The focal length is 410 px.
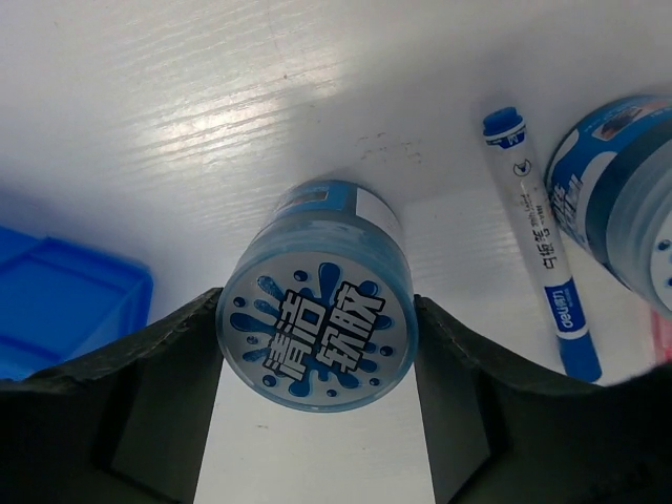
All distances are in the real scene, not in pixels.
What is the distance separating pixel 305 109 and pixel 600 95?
0.12 meters

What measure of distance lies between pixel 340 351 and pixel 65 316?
4.51 inches

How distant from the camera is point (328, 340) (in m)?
0.13

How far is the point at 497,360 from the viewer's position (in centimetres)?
8.6

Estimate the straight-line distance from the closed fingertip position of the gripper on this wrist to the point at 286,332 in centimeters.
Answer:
2.5

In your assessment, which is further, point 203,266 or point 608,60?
point 203,266

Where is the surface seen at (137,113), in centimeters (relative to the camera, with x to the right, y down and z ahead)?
(-8.5, -6.1, 17.5)

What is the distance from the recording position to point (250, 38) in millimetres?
160

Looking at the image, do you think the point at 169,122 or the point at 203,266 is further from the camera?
the point at 203,266

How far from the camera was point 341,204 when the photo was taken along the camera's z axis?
0.15 m

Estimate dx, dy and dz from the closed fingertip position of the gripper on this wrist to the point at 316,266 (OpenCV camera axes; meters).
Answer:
(0.000, -0.014, -0.030)

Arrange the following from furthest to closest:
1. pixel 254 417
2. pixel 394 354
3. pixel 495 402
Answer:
pixel 254 417 > pixel 394 354 > pixel 495 402

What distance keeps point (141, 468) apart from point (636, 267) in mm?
141

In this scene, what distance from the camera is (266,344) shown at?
13.0 centimetres

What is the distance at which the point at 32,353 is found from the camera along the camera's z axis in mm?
143

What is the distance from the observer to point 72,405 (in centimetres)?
6.0

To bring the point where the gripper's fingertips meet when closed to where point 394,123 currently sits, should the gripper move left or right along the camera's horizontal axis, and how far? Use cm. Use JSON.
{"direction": "right", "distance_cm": 3.0}

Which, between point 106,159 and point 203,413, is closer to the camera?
point 203,413

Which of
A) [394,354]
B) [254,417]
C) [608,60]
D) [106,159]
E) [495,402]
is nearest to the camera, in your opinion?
[495,402]

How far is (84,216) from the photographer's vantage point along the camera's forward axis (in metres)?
0.20

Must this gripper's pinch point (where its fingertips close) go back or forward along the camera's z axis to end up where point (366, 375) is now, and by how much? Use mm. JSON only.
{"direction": "back", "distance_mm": 19}

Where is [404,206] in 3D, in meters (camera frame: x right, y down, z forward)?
(0.031, -0.022, 0.186)

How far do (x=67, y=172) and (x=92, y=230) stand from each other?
2.9 cm

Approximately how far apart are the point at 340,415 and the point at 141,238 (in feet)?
0.49

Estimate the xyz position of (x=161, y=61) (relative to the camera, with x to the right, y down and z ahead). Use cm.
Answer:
(-7.1, -7.9, 16.6)

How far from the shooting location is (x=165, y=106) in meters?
0.17

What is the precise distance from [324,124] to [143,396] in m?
0.13
